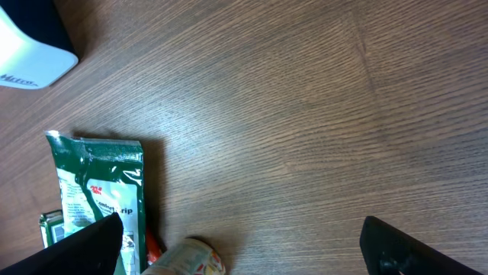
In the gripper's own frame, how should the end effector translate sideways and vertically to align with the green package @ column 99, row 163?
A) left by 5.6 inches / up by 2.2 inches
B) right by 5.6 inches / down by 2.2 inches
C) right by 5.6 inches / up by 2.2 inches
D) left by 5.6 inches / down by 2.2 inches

D

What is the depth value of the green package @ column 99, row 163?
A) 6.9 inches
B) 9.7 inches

B

